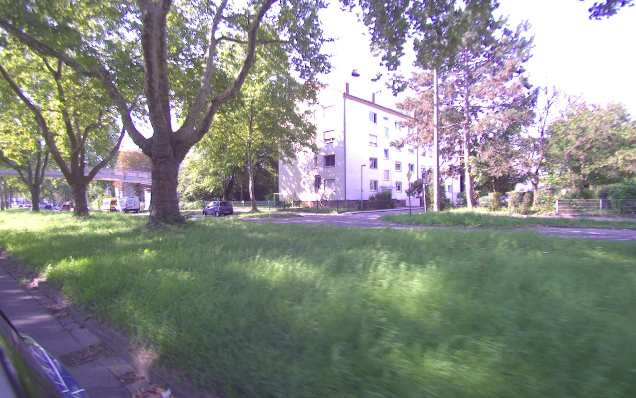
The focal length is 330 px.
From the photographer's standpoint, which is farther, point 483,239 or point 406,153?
point 406,153

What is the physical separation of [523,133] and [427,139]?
6957 millimetres

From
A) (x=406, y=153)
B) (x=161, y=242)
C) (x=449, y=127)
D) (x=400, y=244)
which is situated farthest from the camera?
(x=406, y=153)

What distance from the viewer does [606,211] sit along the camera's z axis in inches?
746

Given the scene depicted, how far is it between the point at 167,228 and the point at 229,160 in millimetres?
25336

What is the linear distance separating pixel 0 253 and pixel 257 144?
2990 centimetres

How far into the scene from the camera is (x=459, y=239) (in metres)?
7.13

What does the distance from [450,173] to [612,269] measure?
28.7 meters

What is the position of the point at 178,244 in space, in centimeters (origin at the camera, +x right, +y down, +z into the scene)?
(-319, 107, 782)

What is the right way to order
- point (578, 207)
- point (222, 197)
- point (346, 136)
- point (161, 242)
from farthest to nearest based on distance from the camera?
point (222, 197) > point (346, 136) > point (578, 207) > point (161, 242)

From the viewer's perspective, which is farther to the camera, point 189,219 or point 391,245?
point 189,219

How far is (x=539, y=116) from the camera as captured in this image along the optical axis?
21.5 meters

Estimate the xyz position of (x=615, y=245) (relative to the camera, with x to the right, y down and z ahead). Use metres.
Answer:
(5.25, 0.80, 5.73)

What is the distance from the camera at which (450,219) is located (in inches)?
696

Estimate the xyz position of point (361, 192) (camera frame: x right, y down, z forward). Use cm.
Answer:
(499, -53, 3385)

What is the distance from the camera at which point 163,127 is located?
402 inches

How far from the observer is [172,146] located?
1112cm

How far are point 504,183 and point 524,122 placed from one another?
4.89 metres

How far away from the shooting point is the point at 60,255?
23.6 feet

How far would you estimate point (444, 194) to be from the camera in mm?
27673

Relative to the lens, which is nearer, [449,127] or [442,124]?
[442,124]

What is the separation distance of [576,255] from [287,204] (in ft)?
124

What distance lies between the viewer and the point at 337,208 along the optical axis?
3749 cm
